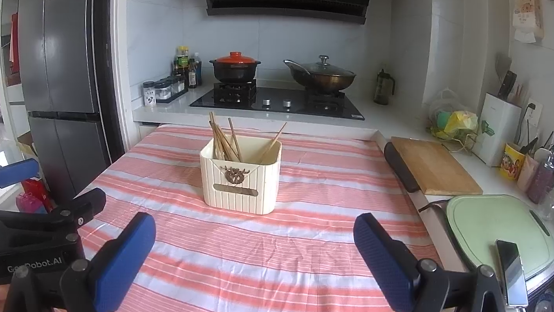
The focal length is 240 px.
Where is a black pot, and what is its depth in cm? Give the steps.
Pixel: (234, 68)
Endpoints: (213, 67), (256, 67)
Apparent span = 256 - 213 = 43 px
Real span ≈ 20.4 cm
Distance = focal length * real span / apparent span = 240 * 20.4 / 43 = 113.9 cm
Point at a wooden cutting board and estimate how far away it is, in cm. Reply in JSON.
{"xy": [434, 169], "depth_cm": 52.6}
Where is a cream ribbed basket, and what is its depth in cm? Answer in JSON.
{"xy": [232, 185], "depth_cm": 49.0}
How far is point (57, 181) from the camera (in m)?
1.261
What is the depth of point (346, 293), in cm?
31.8
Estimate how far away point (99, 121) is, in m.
0.967
